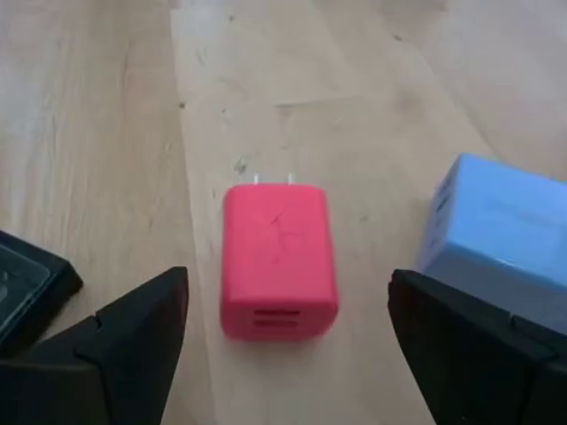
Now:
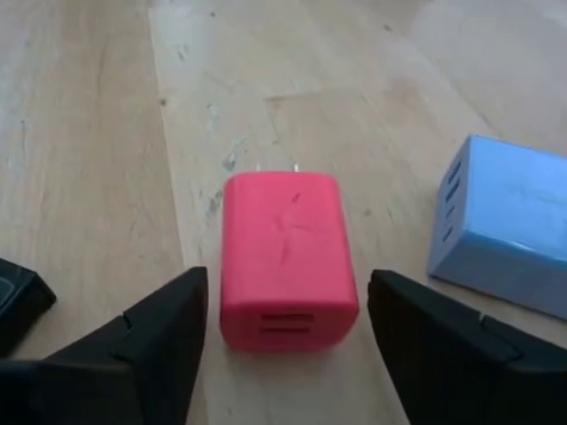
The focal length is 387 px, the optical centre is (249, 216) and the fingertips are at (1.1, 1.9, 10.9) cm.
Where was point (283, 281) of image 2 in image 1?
[274, 281]
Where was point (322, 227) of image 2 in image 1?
[311, 235]
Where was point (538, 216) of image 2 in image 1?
[519, 232]
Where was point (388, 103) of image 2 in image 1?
[392, 113]
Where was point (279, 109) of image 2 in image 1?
[289, 115]
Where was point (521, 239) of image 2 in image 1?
[501, 254]
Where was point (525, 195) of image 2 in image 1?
[508, 213]
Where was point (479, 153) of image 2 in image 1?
[468, 171]
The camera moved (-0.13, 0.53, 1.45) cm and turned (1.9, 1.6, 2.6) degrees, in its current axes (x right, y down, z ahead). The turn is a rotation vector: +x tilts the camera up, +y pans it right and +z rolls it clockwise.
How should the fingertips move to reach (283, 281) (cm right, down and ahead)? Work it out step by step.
Same point in image 1: (274, 281)
Lens distortion: small, but the point shifts too little to triangulate reliably
Estimated depth ≈ 8.4 cm
Right of the camera = (x - centre x) × depth / focal length = (283 - 249) × 8.4 / 387 = 0.7 cm
Down from the camera = (y - centre y) × depth / focal length = (281 - 216) × 8.4 / 387 = 1.4 cm
Offset = (right, down, depth) - fingertips = (0.7, 1.4, 8.4) - (1.1, 1.9, 10.9) = (-0.4, -0.5, -2.5) cm
Is that point where the fingertips would close? maybe
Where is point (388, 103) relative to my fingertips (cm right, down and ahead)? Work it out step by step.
Same point in image 1: (392, 113)
Lens distortion: small
With the camera's turn undone = (392, 113) rotated by (-1.9, -1.6, -2.6) degrees = (374, 122)
Shift in y = 122 - 103 = 19 px
Pixels from centre = 122 - 216 = -94 px
Depth = (focal length × move down - pixels from centre × move ahead) / shift = (387 × 0.53 - (-94) × 1.45) / 19 = (205.11 - (-136.3)) / 19 = 341.41 / 19 = 18.0 cm
Right of the camera = (x - centre x) × depth / focal length = (388 - 249) × 18.0 / 387 = 6.5 cm
Down from the camera = (y - centre y) × depth / focal length = (103 - 216) × 18.0 / 387 = -5.3 cm
Offset = (right, down, depth) - fingertips = (6.5, -5.3, 18.0) - (1.1, 1.9, 10.9) = (5.4, -7.2, 7.1) cm
Is that point where the fingertips would close? no
